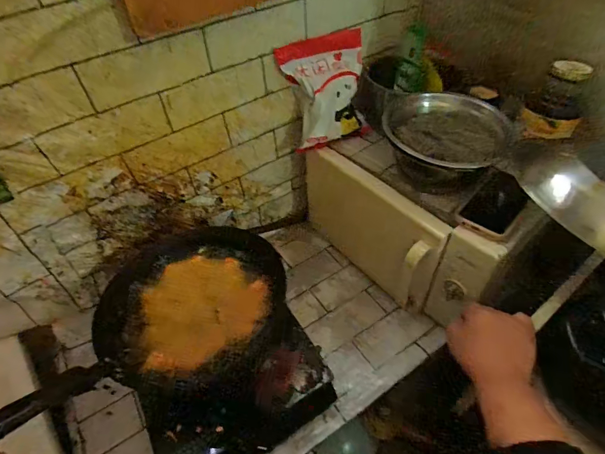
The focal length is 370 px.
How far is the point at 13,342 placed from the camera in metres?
0.70

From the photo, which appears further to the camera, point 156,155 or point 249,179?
point 249,179

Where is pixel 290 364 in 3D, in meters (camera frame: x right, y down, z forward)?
(-0.021, 0.234, 0.634)

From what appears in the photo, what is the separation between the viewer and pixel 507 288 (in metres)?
0.57

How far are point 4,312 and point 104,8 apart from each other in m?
0.55

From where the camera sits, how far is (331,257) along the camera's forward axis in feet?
2.92

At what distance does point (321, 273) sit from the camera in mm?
859

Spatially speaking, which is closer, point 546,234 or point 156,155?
point 546,234

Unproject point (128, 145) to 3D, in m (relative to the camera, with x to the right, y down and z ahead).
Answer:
(-0.294, -0.138, 0.628)

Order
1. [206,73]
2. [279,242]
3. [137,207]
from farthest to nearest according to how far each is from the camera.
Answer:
1. [279,242]
2. [137,207]
3. [206,73]

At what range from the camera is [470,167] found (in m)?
0.59

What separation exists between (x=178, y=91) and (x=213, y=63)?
0.255ft

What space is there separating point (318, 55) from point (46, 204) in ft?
1.83

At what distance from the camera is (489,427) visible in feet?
1.37

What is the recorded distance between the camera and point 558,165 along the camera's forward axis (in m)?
0.52

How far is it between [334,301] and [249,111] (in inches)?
17.09

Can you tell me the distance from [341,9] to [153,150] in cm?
43.1

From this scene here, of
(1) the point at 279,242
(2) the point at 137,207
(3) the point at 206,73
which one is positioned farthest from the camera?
(1) the point at 279,242

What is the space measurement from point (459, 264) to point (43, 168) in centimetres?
68.4

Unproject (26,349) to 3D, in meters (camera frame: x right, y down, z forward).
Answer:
(-0.523, 0.233, 0.705)

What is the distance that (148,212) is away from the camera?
2.375ft

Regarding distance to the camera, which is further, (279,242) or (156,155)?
(279,242)

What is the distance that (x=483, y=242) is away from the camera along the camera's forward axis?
23.16 inches
